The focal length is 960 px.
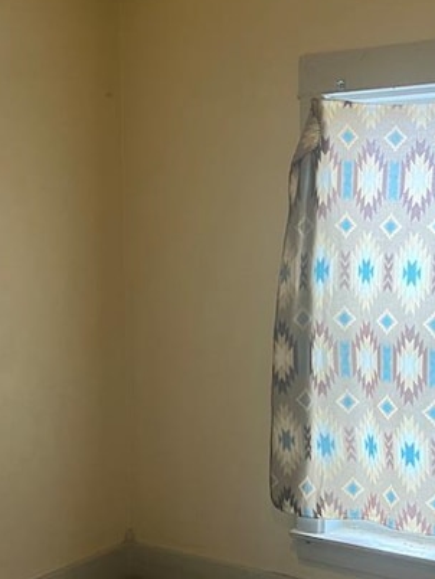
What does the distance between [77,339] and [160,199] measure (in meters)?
0.66

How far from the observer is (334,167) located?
339 cm

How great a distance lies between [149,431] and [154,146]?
1.17 metres

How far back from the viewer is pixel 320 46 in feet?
11.4

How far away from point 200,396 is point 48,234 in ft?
2.87

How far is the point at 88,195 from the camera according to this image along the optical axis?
388 cm

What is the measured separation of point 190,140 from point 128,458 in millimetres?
1360

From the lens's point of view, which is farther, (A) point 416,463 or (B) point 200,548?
(B) point 200,548

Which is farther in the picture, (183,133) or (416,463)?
(183,133)

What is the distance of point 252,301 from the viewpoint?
12.1 feet

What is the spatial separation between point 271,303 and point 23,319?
93 cm

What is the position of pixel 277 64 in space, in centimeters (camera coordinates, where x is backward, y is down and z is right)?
(-358, -81, 22)

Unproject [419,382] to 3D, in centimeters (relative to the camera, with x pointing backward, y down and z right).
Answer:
(-324, 32, 69)

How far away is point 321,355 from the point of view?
3.44 metres

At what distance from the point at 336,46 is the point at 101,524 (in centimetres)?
210

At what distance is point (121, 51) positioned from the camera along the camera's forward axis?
4020 millimetres

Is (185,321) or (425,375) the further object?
(185,321)

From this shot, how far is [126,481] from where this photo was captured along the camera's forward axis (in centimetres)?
407

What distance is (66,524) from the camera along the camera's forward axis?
378 cm

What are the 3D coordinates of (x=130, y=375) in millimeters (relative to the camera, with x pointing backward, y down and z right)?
(-4068, 367, -371)

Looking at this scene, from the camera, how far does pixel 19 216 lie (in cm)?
358
